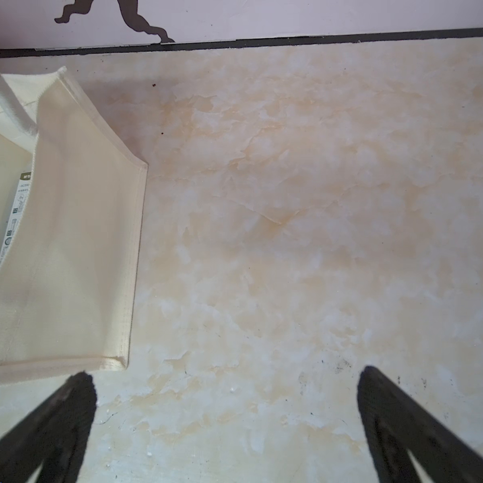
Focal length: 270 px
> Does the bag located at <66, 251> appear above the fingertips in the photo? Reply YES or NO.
YES
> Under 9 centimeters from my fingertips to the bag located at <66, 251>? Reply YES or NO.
NO
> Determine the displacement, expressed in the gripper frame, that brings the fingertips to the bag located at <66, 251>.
13.7 centimeters left, 2.6 centimeters down, 13.4 centimeters forward
